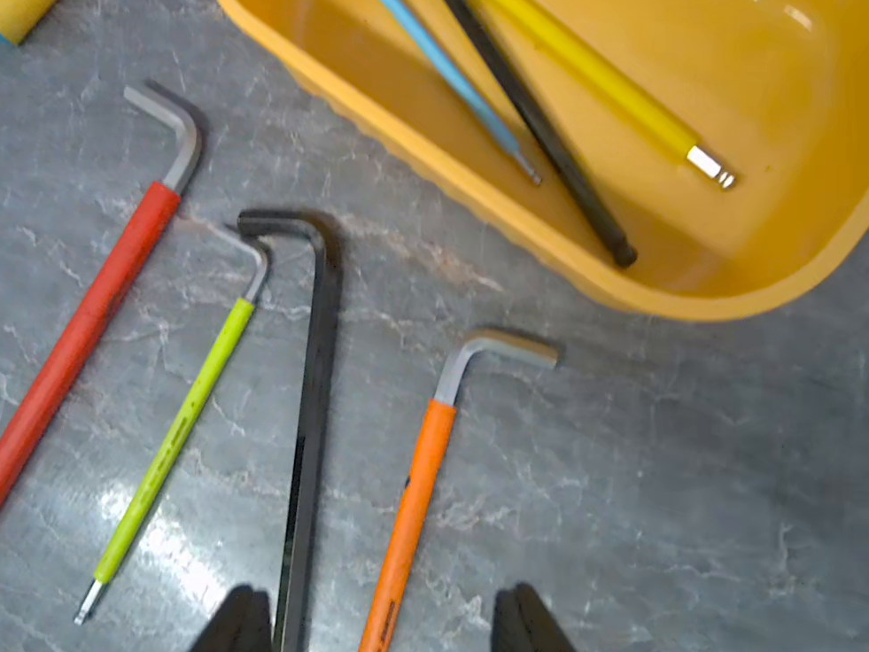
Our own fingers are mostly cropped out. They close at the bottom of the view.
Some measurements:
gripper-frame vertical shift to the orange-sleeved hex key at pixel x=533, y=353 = 36 millimetres down
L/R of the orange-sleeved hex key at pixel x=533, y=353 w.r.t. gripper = Right
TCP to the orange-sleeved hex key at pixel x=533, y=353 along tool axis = 133 millimetres
